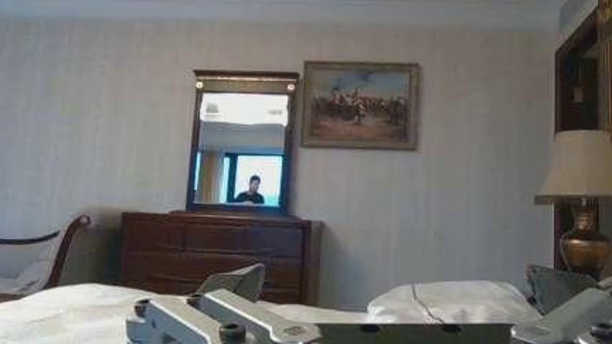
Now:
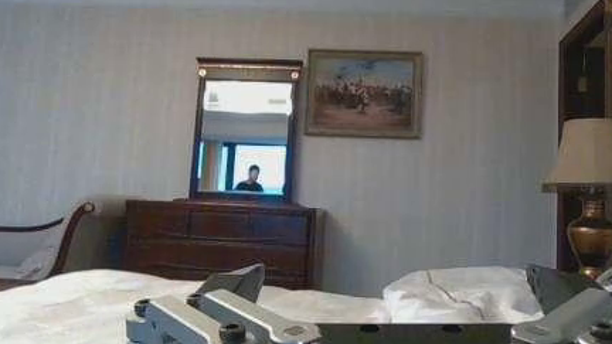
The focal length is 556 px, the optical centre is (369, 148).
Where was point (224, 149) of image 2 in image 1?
[226, 159]
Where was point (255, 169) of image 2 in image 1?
[256, 179]
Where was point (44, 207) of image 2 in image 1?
[41, 219]
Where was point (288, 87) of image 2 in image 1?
[284, 98]
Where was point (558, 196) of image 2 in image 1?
[555, 207]
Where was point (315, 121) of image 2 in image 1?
[311, 132]
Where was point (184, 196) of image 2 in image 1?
[181, 207]
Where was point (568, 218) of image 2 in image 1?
[561, 231]
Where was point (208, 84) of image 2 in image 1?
[205, 96]
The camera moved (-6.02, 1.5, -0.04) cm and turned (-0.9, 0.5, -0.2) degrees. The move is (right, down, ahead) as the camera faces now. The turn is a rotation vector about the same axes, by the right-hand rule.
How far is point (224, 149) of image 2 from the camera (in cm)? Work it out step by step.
Same point in image 1: (226, 159)
Lens distortion: small
With the camera's turn undone = (226, 159) rotated by (0.9, -0.5, 0.2) degrees = (221, 150)
Parallax in x = 221 - 224 = -3 px, too small to triangulate
Estimated depth ~ 376.2 cm
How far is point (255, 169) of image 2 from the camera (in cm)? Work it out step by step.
Same point in image 1: (256, 179)
Lens distortion: small
With the camera's turn undone = (256, 179) rotated by (0.9, -0.5, 0.2) degrees = (251, 170)
Parallax in x = 251 - 255 = -4 px, too small to triangulate
Estimated depth ~ 374.3 cm
